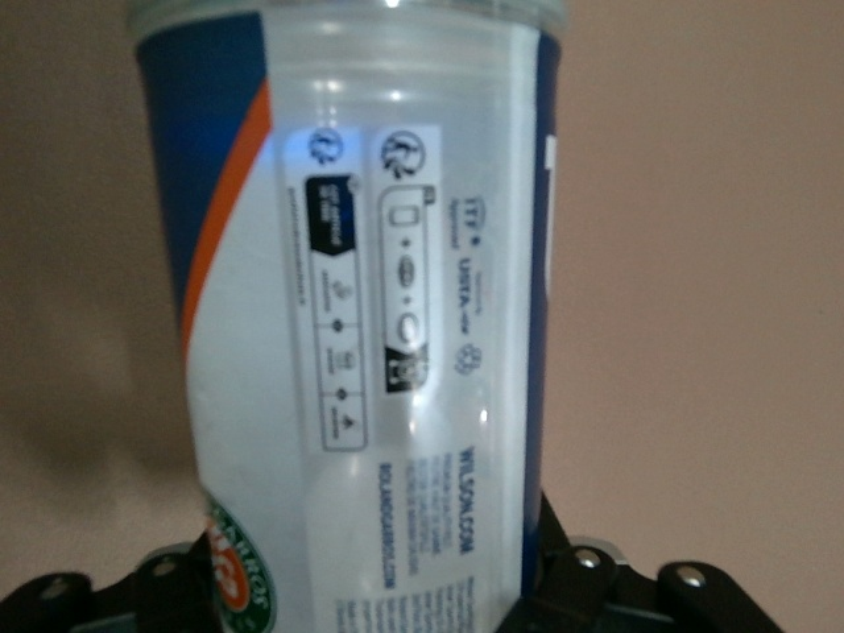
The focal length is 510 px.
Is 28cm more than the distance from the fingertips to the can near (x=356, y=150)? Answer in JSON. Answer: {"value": true}
